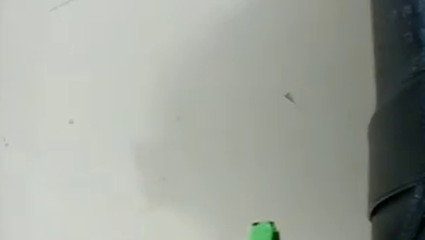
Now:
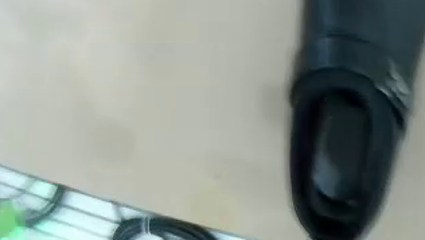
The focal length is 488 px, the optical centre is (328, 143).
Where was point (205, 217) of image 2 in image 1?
out of view
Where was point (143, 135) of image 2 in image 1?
out of view
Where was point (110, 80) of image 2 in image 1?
out of view
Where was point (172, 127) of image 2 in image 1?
out of view
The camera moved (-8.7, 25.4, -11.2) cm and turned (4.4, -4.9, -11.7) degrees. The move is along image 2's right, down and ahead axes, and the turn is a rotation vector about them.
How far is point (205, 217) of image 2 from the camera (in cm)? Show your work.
In image 1: out of view, so can't triangulate
Depth by eye ≈ 42.1 cm
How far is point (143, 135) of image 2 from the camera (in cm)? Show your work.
In image 1: out of view, so can't triangulate
Depth by eye ≈ 40.5 cm
